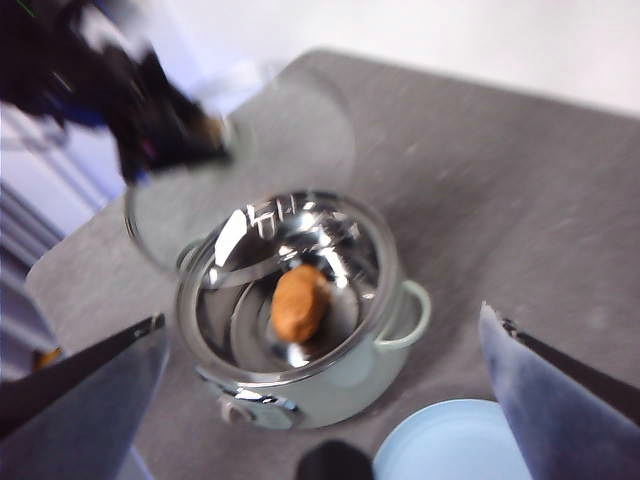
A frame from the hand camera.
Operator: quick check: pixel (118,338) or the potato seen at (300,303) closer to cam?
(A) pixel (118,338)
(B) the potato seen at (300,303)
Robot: (A) pixel (118,338)
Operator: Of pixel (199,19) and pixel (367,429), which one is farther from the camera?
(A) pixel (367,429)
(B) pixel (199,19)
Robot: (B) pixel (199,19)
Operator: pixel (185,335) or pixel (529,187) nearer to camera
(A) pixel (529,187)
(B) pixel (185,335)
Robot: (B) pixel (185,335)
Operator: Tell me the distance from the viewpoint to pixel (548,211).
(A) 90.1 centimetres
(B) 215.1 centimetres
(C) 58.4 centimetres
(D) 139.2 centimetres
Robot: (C) 58.4 centimetres
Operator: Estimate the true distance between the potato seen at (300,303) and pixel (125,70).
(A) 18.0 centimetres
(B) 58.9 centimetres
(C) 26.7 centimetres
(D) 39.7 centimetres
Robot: (C) 26.7 centimetres
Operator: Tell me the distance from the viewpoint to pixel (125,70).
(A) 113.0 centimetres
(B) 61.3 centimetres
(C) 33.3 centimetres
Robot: (C) 33.3 centimetres
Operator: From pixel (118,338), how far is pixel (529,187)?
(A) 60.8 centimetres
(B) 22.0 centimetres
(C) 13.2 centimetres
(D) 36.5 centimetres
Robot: (A) 60.8 centimetres
